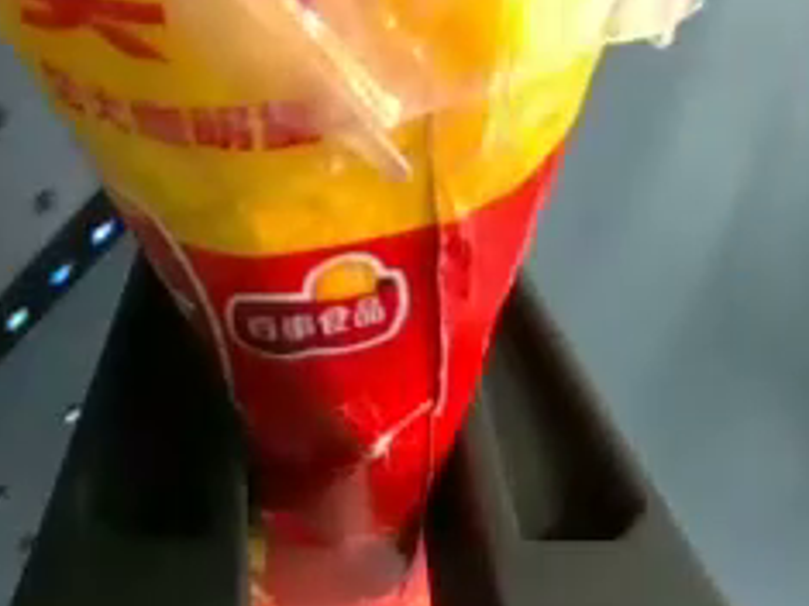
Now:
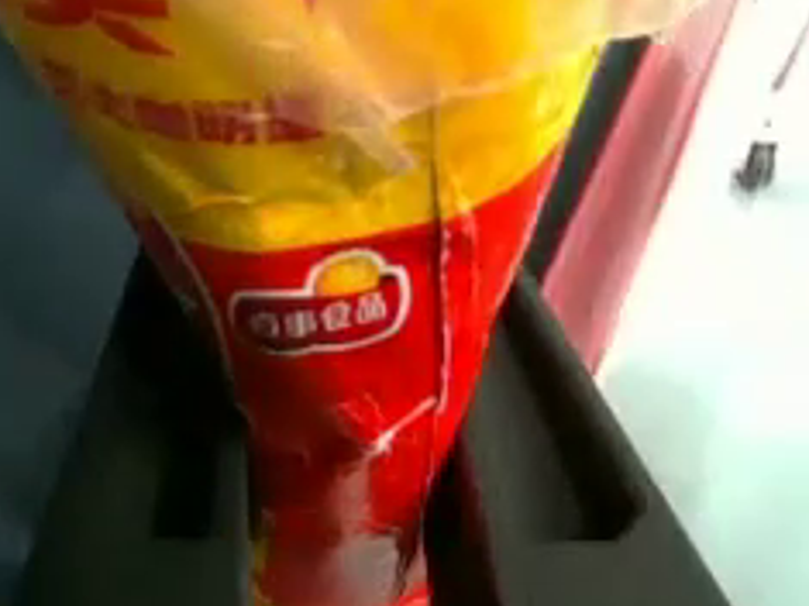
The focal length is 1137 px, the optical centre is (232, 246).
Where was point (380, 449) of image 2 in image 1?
on the gripper
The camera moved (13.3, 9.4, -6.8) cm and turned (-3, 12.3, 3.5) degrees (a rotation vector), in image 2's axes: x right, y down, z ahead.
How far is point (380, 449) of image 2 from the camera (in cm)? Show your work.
Same point in image 1: it moves with the camera, so can't triangulate
Estimated depth ≈ 7.8 cm
